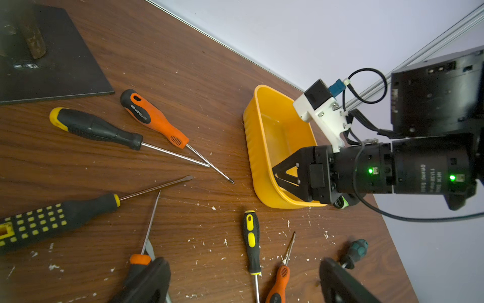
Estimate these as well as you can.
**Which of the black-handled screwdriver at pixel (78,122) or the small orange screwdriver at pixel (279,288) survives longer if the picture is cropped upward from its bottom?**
the black-handled screwdriver

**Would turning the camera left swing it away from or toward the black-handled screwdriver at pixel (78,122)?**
toward

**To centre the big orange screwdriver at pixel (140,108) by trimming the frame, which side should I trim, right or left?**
right

